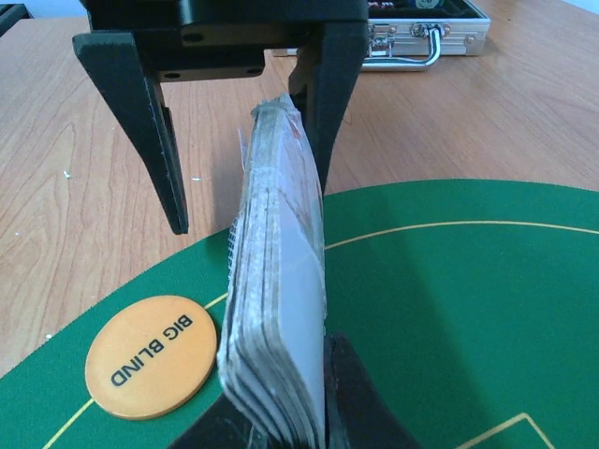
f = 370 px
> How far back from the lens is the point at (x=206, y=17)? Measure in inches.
Approximately 4.8 inches
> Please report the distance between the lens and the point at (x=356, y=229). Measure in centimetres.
Approximately 18.9 centimetres
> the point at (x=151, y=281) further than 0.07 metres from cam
Yes
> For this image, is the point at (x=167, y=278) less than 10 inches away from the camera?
Yes
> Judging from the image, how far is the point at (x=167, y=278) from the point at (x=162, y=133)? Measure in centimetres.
Approximately 6.7 centimetres
